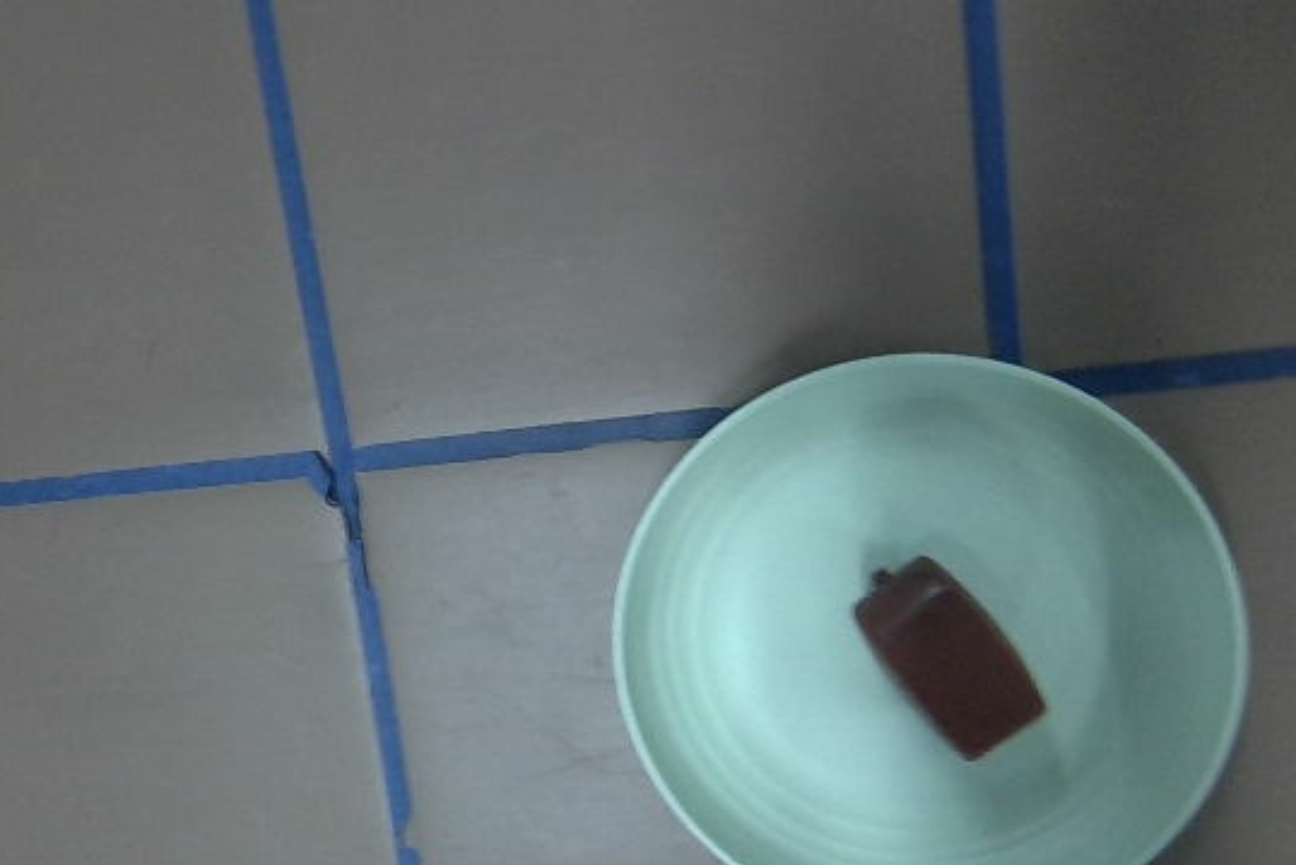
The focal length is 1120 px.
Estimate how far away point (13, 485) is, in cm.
46.1
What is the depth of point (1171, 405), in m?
0.362
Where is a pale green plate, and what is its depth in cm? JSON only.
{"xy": [791, 755], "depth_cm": 40.6}
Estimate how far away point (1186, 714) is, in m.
0.362
